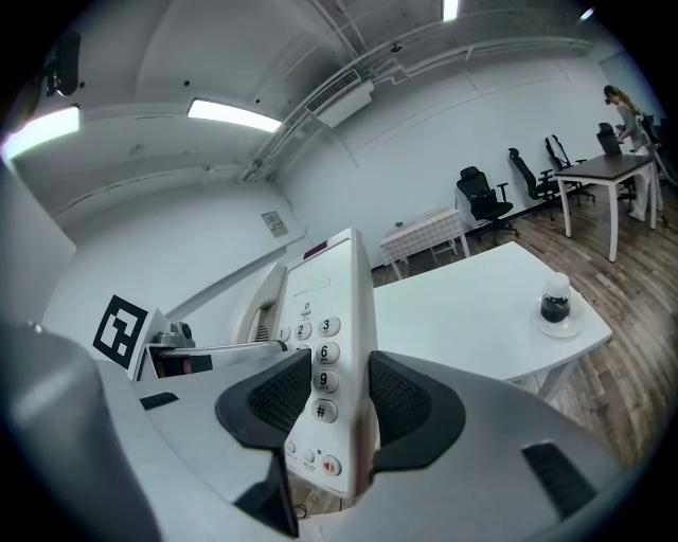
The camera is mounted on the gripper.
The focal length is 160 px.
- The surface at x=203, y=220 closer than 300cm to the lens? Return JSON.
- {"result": true}
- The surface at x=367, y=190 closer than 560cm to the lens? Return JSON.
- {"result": true}
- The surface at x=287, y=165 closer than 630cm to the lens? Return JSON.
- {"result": true}
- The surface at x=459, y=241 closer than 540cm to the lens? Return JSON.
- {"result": true}
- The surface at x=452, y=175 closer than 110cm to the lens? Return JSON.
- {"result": false}
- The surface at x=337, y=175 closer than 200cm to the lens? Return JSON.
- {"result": false}
